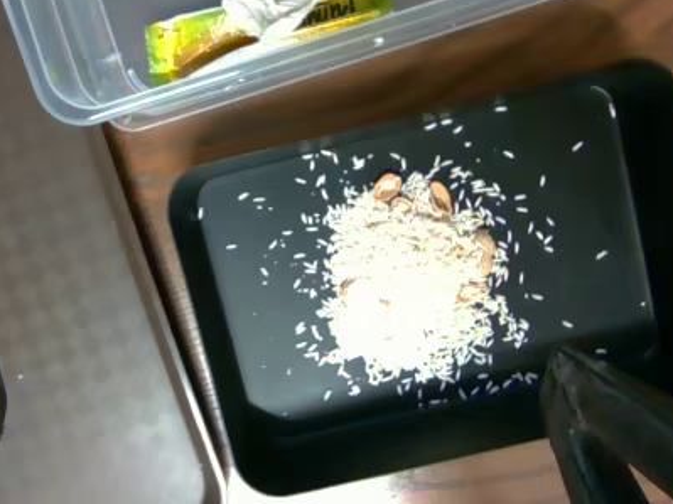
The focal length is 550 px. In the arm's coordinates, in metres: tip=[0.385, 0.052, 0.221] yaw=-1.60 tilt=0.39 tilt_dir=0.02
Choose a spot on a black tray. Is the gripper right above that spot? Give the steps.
Black tray: pixel (635, 299)
Going straight down, the gripper lands at: (270, 242)
Offset right in the image: about 0.218 m
Offset up in the image: about -0.033 m
Image right, in the arm's axes = (cos(yaw), sin(yaw)) = (cos(-1.60), sin(-1.60)) = (-0.029, -1.000)
Image up, in the arm's axes = (-sin(yaw), cos(yaw)) = (1.000, -0.029)
Move = offset right * image right + offset up * image up = 0.218 * (-0.029, -1.000) + (-0.033) * (1.000, -0.029) = (-0.039, -0.217) m
Target = tip + move = (0.385, 0.052) + (-0.039, -0.217) = (0.346, -0.165) m
Distance to move = sqrt((-0.039)^2 + (-0.217)^2) = 0.220 m
Lined up (within 0.02 m)? 0.220 >= 0.02, so no
